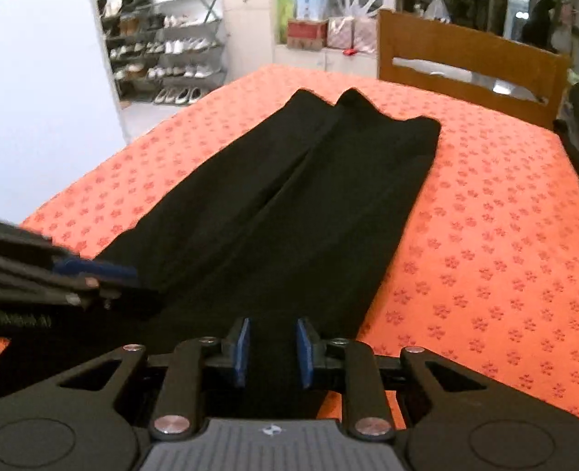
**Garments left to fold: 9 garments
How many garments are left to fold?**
There are 9 garments left to fold.

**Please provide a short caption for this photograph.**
Dark cloth before a robotic gripper

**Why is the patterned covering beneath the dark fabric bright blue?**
It is orange, not blue.

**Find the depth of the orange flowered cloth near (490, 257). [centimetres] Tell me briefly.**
Somewhere near 26.0 cm.

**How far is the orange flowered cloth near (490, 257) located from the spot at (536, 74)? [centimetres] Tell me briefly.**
Looks like 55.2 cm.

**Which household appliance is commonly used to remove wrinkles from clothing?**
A clothes iron

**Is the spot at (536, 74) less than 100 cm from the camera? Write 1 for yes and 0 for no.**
1

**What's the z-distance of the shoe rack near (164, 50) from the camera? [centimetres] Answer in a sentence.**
I'd say 224.2 cm.

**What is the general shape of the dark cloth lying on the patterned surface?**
Long and roughly rectangular

